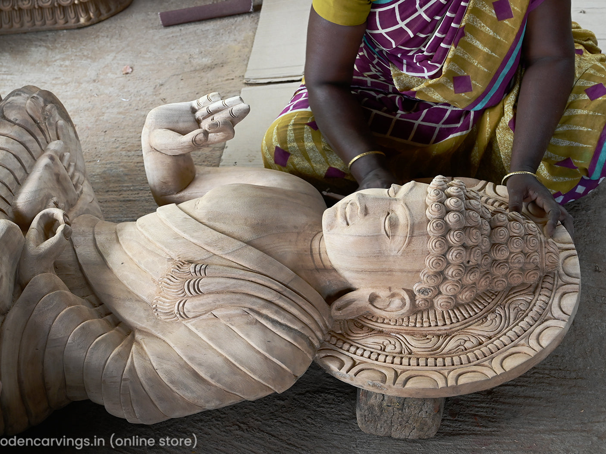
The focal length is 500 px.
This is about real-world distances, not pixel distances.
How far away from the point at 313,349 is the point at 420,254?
0.44 metres

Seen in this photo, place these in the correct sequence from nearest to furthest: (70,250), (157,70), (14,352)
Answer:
(14,352)
(70,250)
(157,70)

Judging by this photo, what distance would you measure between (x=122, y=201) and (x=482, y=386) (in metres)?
2.11

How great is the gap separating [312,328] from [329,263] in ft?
0.69

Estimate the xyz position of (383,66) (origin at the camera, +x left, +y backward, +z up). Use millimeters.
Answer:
(-336, -2111, 671)

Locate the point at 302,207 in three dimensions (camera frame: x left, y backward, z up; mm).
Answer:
(1, -1685, 64)

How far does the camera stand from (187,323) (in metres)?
1.50

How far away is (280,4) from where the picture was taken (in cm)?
393

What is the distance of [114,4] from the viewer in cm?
411

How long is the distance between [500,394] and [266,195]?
3.92 ft

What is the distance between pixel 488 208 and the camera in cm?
161

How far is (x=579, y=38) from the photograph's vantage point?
2.24 meters

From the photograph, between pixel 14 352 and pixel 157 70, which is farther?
pixel 157 70

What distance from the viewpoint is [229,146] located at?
9.89 feet

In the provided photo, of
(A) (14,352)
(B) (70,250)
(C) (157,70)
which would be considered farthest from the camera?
(C) (157,70)

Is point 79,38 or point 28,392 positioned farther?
point 79,38

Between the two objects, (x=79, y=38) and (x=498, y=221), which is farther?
(x=79, y=38)

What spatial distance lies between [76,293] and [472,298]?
1238 mm

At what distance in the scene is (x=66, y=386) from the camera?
4.96 ft

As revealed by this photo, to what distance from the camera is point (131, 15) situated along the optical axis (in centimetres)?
410

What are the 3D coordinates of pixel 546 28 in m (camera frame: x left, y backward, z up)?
(-0.86, -1.80, 0.71)

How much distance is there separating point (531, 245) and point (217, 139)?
3.61 feet

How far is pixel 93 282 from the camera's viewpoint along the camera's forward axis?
161cm
